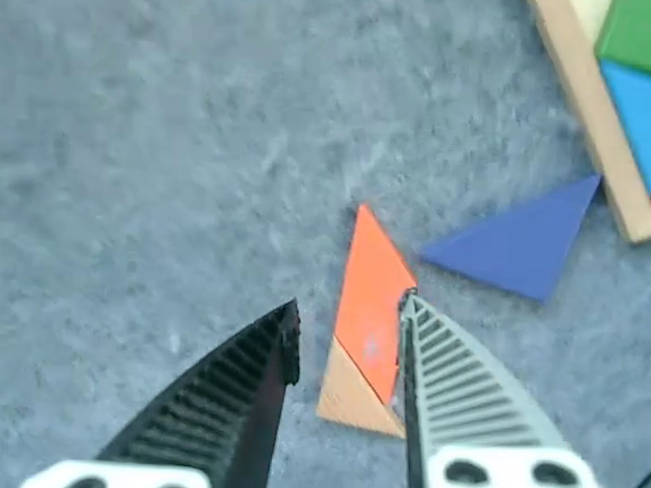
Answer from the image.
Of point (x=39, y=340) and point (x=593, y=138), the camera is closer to point (x=593, y=138).
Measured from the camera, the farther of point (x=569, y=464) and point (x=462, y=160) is point (x=462, y=160).
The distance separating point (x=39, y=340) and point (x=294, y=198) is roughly 0.123 meters.
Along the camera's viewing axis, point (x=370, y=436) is 0.201 meters out.
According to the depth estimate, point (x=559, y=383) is 0.187 meters from the camera.
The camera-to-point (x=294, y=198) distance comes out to 0.189 meters.
